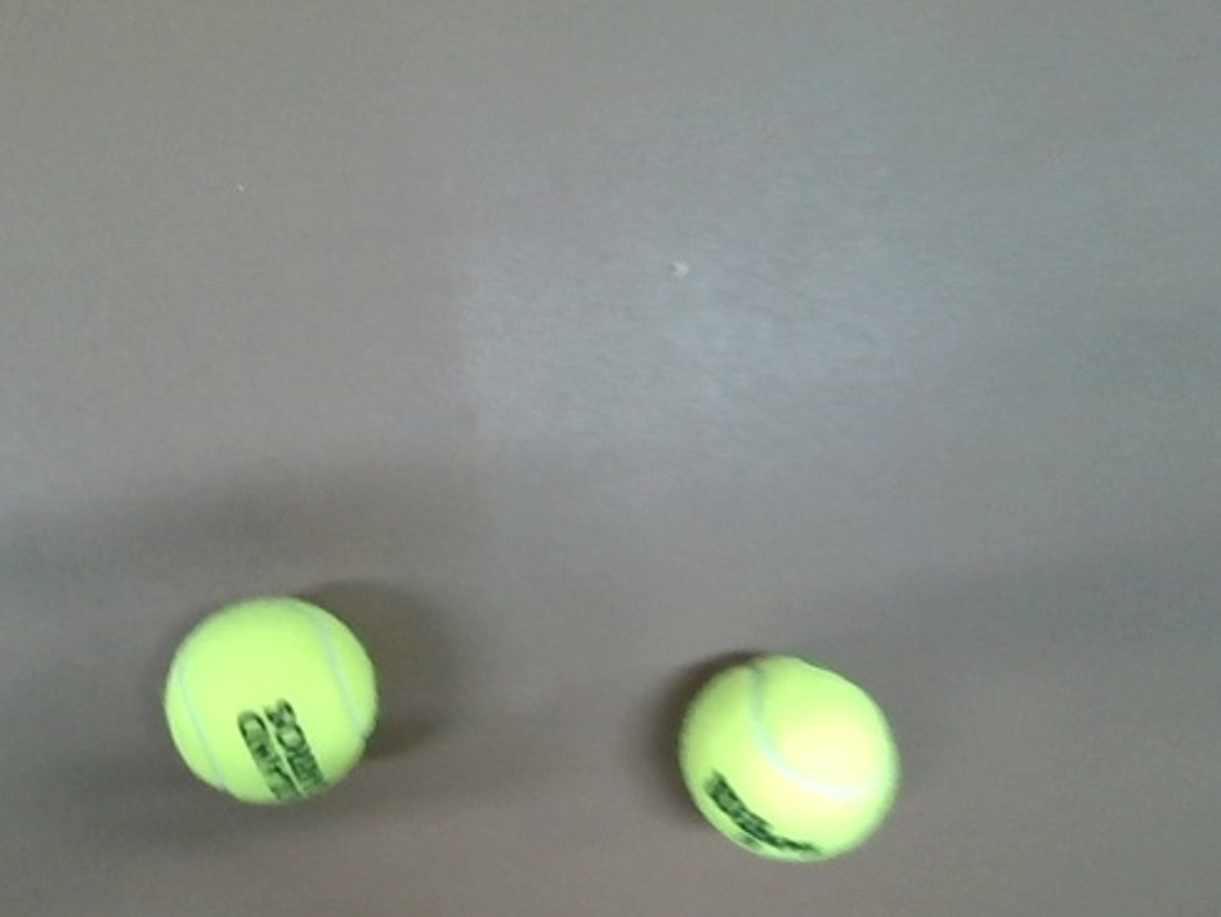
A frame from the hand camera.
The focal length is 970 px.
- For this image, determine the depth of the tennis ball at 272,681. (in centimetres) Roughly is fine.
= 29
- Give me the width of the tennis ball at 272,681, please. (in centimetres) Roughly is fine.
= 7
